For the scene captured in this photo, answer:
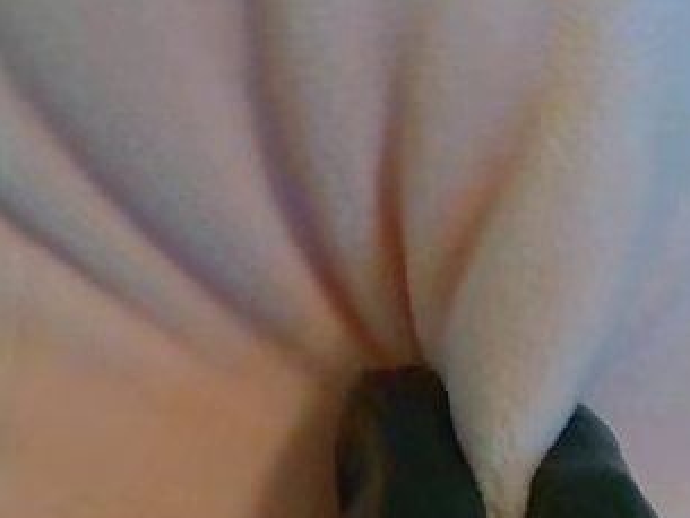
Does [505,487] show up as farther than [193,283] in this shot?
No

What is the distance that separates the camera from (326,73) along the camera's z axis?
94 mm

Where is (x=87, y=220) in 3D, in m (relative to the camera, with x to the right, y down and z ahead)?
(-0.027, -0.004, 0.099)

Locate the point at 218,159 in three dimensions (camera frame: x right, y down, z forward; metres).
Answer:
(-0.013, -0.010, 0.097)

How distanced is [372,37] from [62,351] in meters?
0.045

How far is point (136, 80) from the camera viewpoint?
9.6 centimetres

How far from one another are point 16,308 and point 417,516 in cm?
5.2

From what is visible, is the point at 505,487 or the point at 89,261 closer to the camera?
the point at 505,487

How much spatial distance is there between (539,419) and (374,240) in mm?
27

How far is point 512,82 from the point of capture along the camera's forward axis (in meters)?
0.091

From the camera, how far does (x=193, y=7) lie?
9.4 cm

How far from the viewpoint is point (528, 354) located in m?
0.081

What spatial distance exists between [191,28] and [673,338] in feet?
0.226

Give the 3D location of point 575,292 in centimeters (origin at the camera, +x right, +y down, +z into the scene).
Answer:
(2.1, 0.3, 8.3)

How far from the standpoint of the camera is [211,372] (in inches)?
3.95

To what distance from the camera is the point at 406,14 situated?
9.3cm

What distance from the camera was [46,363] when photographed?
9.9cm

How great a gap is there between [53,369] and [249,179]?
0.029m

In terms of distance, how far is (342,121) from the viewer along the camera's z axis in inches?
3.73

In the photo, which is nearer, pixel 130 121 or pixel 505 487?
pixel 505 487
